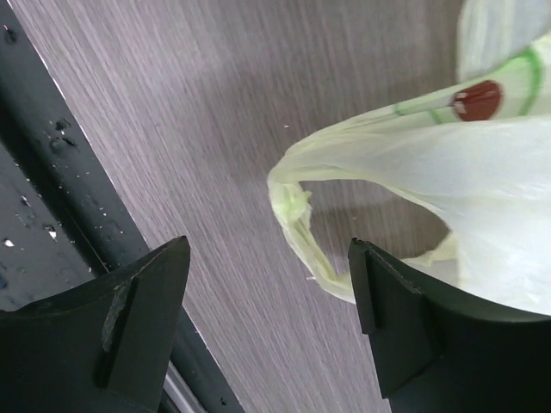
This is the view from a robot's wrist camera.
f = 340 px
Question: Does the extended centerline of the gripper come within 4 centimetres of the bag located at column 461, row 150? Answer yes or no.
Answer: No

Question: Left or right of the claw is the reddish fruit?
Answer: Right

Question: How far ahead along the tool axis is the reddish fruit from the TCP?
Answer: 4.6 centimetres

